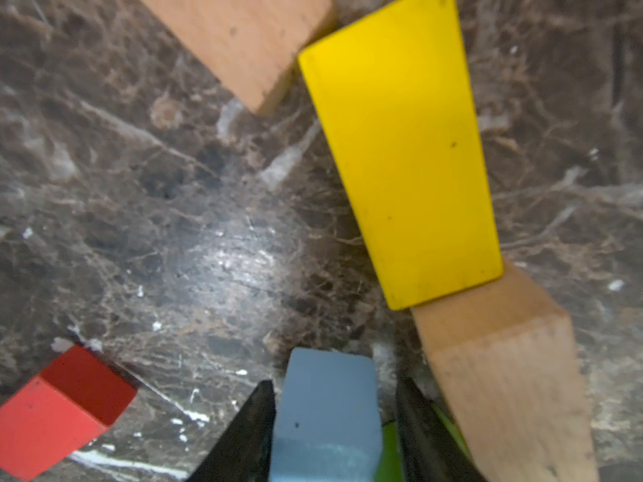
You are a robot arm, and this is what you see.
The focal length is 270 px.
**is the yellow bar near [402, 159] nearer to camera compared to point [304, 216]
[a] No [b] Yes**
b

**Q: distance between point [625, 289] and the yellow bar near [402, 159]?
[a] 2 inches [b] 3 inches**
b

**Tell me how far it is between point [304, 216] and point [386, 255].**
1 inch

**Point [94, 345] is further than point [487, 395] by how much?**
2 inches

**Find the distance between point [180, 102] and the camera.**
3 inches

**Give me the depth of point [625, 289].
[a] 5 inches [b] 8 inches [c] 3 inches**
c

